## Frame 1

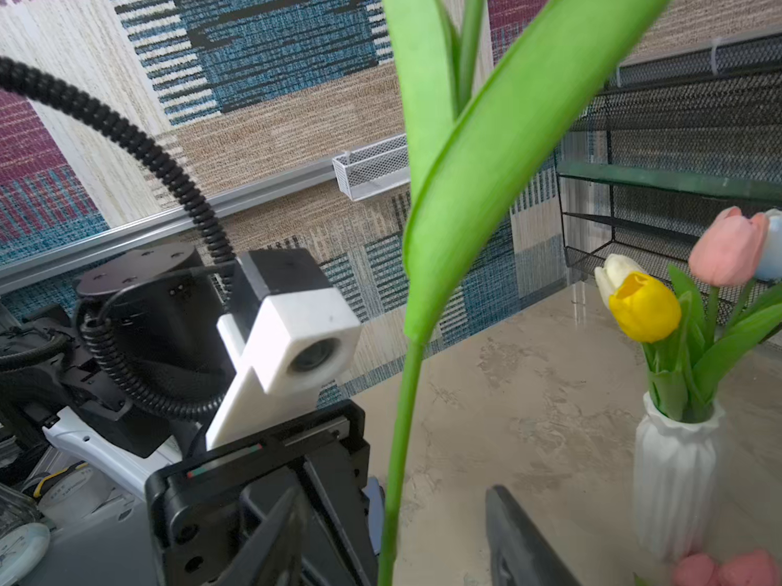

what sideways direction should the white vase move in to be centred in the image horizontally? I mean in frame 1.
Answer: left
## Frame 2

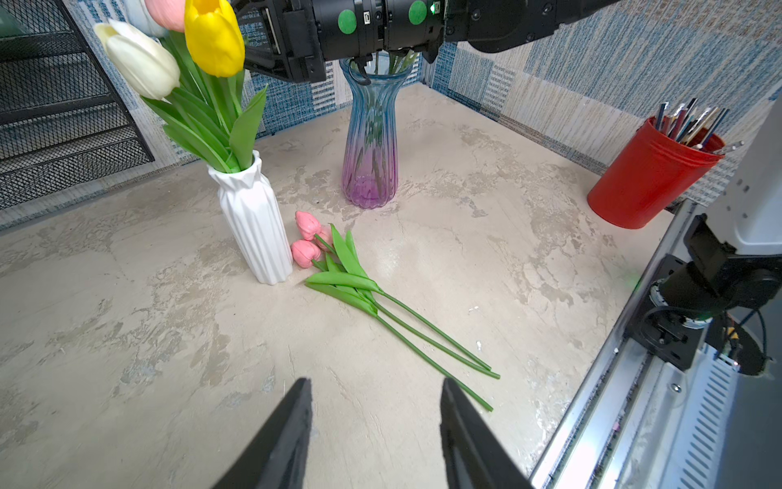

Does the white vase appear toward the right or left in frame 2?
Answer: left
